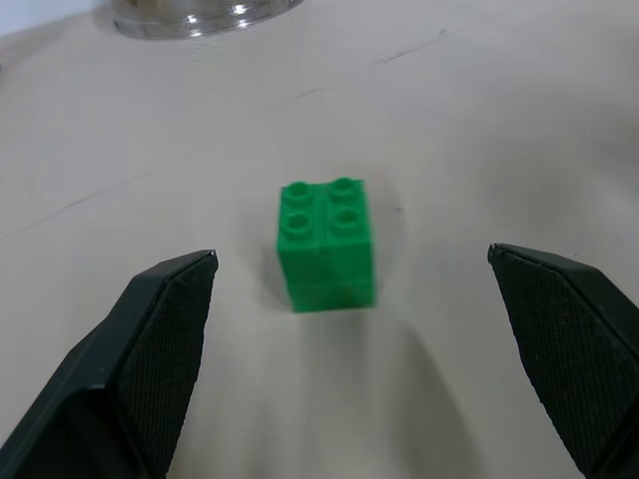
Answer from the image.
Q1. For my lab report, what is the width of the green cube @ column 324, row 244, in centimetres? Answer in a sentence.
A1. The true width of the green cube @ column 324, row 244 is 3.0 centimetres.

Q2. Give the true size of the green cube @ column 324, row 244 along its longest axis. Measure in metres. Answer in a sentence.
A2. Physically, the green cube @ column 324, row 244 is about 0.047 metres in length.

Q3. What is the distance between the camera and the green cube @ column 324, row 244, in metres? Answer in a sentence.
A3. The depth of the green cube @ column 324, row 244 is 0.126 metres.

